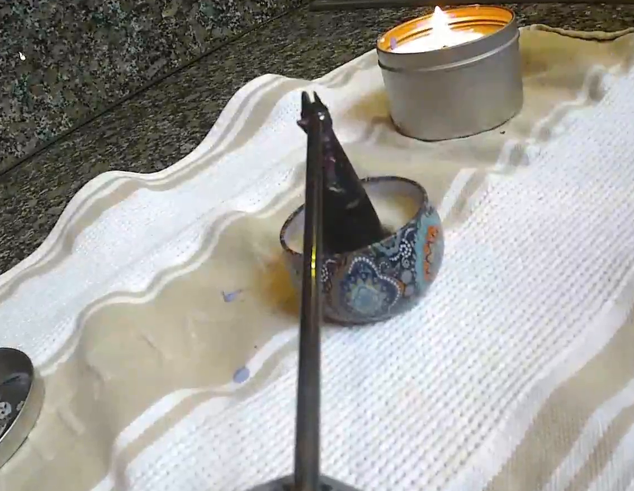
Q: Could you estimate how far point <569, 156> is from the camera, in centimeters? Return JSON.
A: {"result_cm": 26.4}
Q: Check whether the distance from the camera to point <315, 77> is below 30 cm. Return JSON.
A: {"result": false}
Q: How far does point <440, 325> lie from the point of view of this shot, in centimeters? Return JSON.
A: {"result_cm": 19.6}
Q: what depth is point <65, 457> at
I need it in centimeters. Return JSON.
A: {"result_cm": 19.5}
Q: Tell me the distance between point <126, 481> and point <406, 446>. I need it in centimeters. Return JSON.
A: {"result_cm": 9.5}
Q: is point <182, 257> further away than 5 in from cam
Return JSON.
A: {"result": true}
